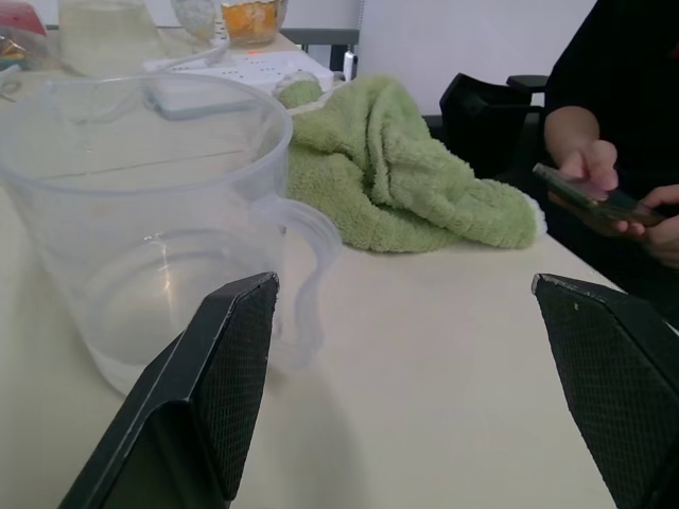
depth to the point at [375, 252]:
0.262 m.
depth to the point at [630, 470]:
0.066 m.
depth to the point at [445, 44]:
0.842 m.
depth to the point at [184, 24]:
0.522 m.
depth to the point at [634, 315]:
0.070 m.
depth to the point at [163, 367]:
0.062 m.
